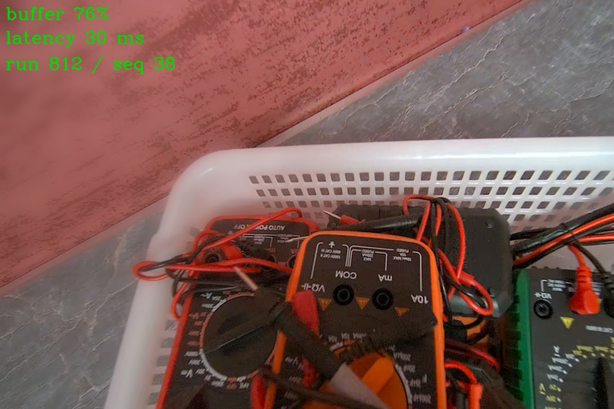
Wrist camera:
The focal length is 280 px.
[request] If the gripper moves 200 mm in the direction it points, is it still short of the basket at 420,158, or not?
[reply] no
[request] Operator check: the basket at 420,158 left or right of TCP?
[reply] right
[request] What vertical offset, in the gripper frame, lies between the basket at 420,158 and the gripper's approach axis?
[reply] up: 50 mm
